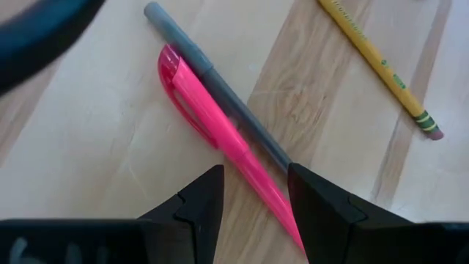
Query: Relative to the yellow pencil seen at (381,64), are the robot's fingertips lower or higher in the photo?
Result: Lower
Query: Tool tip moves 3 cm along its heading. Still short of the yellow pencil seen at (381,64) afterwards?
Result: Yes
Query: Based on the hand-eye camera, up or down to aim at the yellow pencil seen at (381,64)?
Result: Up
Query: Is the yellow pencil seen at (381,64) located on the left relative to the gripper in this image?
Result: No
